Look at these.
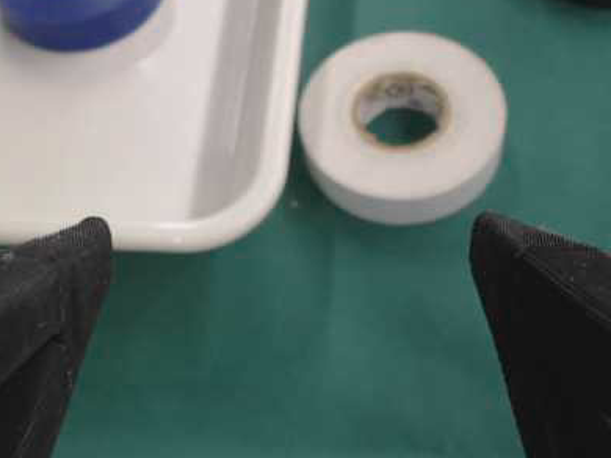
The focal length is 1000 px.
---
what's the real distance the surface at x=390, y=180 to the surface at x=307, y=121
Estimated: 41mm.
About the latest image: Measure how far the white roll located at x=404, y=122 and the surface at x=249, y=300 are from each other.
Around 93mm.
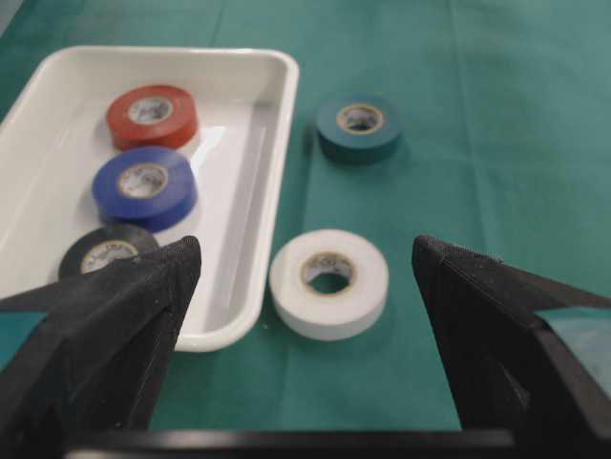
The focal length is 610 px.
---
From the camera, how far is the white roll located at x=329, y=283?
Its depth is about 408mm.
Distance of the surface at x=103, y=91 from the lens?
Roughly 549mm from the viewpoint.
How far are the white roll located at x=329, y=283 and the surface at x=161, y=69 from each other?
About 258mm, straight-line.
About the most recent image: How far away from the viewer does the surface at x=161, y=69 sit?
That's 534mm.
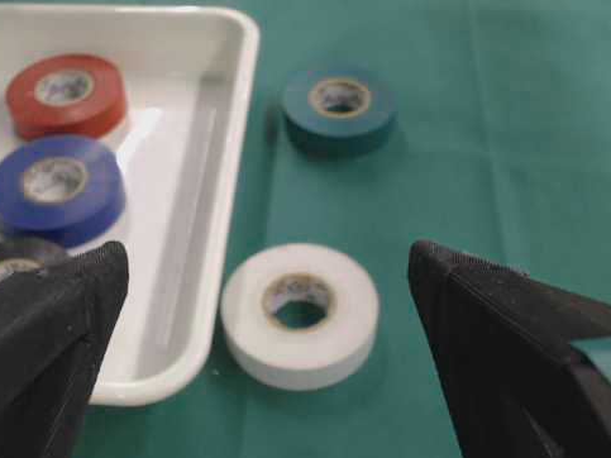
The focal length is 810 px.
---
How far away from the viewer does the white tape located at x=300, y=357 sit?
371mm.
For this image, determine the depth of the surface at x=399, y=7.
Looks like 599mm.
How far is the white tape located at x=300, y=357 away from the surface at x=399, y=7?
I'd say 326mm.
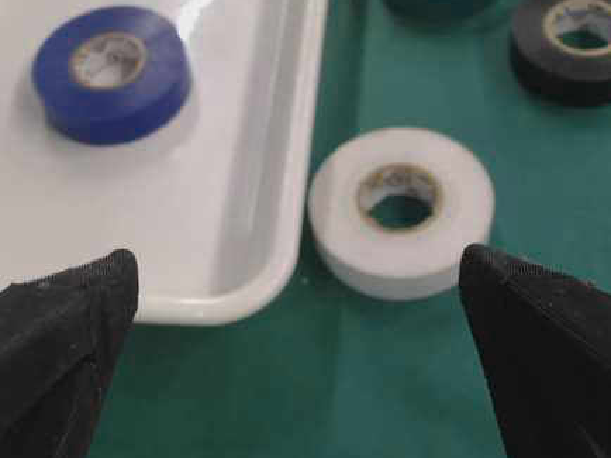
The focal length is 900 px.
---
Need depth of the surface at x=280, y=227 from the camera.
Roughly 345mm from the viewpoint.
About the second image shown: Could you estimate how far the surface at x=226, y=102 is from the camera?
543mm from the camera.
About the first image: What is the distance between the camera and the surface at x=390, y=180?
About 352mm.
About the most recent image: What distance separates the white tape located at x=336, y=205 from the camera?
Depth: 373mm.
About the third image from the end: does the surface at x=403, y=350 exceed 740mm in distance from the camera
No.
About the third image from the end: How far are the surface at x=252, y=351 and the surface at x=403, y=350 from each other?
roughly 93mm
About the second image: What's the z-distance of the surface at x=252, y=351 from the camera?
377mm.
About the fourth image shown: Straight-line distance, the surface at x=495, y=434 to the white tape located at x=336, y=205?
The distance is about 111mm.
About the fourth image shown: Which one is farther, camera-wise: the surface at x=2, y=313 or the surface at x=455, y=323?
The surface at x=455, y=323 is the more distant one.
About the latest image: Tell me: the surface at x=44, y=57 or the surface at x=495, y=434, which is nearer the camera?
The surface at x=495, y=434, it seems.
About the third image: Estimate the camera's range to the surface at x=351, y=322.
385mm, roughly.
